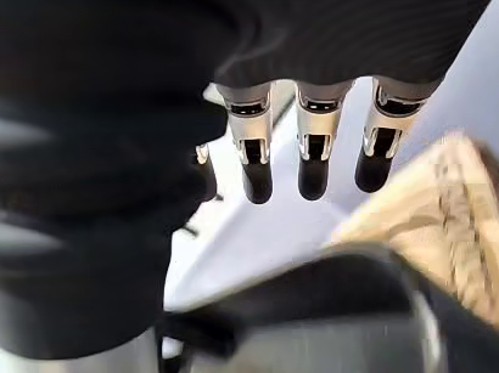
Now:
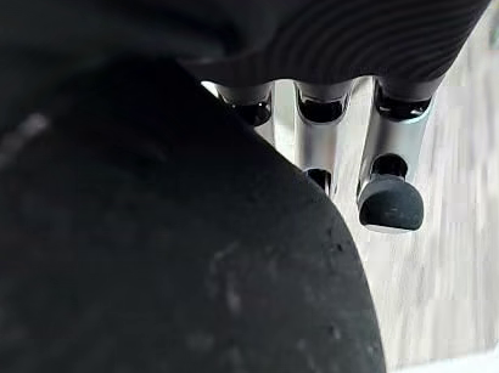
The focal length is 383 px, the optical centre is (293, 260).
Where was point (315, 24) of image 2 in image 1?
on the gripper
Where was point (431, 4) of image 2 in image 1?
on the gripper
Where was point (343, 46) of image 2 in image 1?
on the gripper
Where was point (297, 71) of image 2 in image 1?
on the gripper
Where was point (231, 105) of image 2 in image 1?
on the gripper
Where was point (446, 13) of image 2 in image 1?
on the gripper
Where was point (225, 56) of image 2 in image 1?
on the gripper
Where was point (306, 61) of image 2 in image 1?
on the gripper
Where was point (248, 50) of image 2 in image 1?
on the gripper
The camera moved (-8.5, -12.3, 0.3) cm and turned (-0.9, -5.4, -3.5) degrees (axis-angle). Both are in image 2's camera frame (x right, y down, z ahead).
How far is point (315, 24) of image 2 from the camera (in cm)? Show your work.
In image 1: it moves with the camera, so can't triangulate
Depth ~ 7.1 cm
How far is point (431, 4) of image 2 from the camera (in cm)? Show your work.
In image 1: it moves with the camera, so can't triangulate
Depth ~ 6.8 cm
